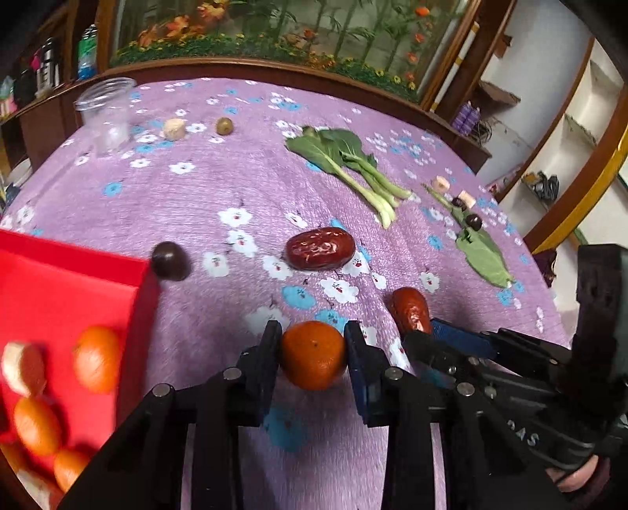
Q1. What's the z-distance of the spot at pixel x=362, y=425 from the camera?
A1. 11.9 centimetres

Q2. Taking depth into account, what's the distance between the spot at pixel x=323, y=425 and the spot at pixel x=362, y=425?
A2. 2.5 centimetres

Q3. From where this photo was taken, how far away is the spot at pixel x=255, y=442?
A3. 9.9 centimetres

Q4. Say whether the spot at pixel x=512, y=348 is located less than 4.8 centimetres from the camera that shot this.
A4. no

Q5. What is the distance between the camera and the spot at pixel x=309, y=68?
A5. 87.9 centimetres

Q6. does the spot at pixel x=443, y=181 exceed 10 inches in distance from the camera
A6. yes

